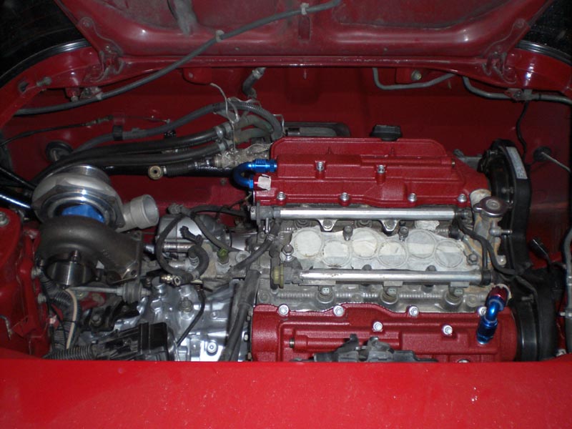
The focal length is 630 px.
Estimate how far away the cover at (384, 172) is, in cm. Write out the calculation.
Opposite edges: (254, 178), (486, 178)
Actual size ≈ 41.3 cm
Apparent size = 486 − 254 = 232 px
Distance = focal length × actual size ÷ apparent size = 630 × 41.3 ÷ 232 = 112.2 cm
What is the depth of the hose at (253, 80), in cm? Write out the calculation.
Opposite edges: (259, 67), (248, 98)
Actual size ≈ 6.5 cm
Apparent size = √((259 − 248)² + (98 − 67)²) = 33 px
Distance = focal length × actual size ÷ apparent size = 630 × 6.5 ÷ 33 = 124.1 cm
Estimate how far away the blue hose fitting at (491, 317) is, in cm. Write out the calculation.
Opposite edges: (502, 285), (479, 343)
Actual size ≈ 9.2 cm
Apparent size = √((502 − 479)² + (343 − 285)²) = 62 px
Distance = focal length × actual size ÷ apparent size = 630 × 9.2 ÷ 62 = 93.5 cm
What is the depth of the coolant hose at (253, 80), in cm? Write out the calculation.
Opposite edges: (259, 67), (248, 98)
Actual size ≈ 6.5 cm
Apparent size = √((259 − 248)² + (98 − 67)²) = 33 px
Distance = focal length × actual size ÷ apparent size = 630 × 6.5 ÷ 33 = 124.1 cm
